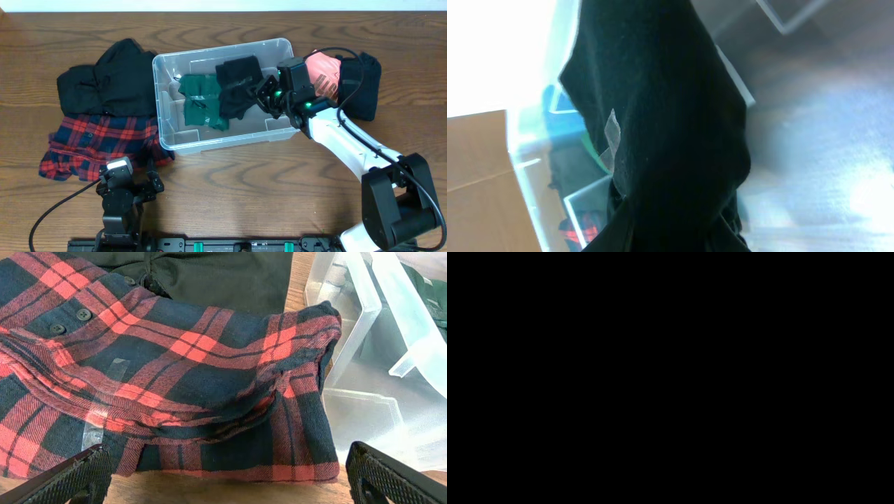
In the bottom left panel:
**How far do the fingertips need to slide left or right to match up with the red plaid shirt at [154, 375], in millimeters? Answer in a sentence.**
The horizontal offset in the image from the tool tip to the red plaid shirt at [154, 375] is 52mm to the left.

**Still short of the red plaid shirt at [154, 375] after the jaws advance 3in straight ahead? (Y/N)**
Y

